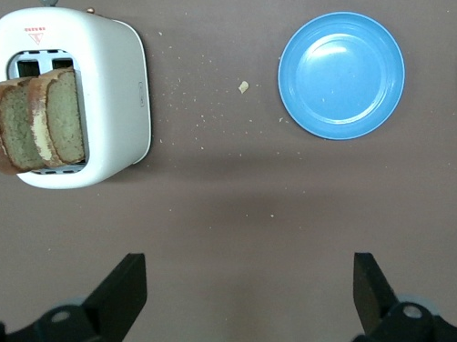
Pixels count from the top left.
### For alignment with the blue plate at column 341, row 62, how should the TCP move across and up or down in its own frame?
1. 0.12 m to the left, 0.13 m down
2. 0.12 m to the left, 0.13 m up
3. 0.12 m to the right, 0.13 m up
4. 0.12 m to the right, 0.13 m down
3.

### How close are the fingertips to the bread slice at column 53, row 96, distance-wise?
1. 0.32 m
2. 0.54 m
1.

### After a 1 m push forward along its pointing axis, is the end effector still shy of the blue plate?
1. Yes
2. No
2.

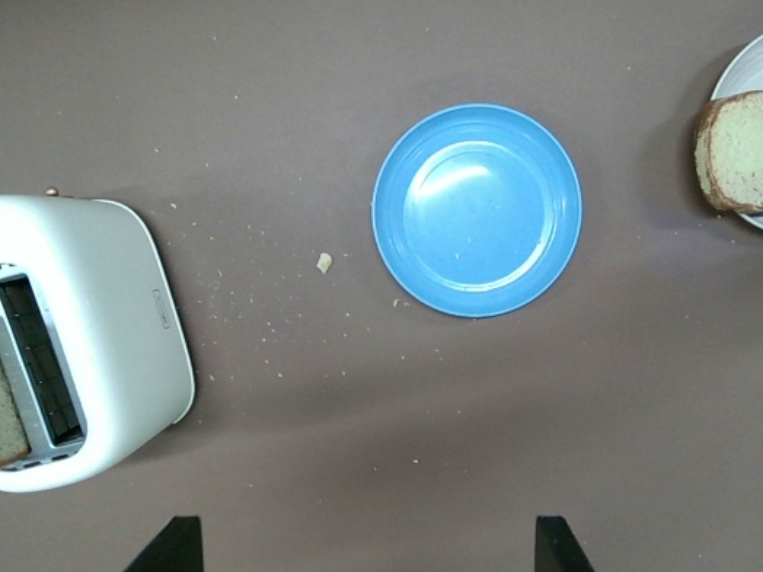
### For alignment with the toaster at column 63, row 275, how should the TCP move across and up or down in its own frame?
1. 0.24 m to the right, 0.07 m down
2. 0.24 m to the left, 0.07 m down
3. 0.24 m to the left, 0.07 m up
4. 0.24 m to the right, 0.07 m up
3.

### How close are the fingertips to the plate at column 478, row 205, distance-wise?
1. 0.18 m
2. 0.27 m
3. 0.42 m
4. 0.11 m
3.

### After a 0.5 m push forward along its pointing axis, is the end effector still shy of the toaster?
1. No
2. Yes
1.

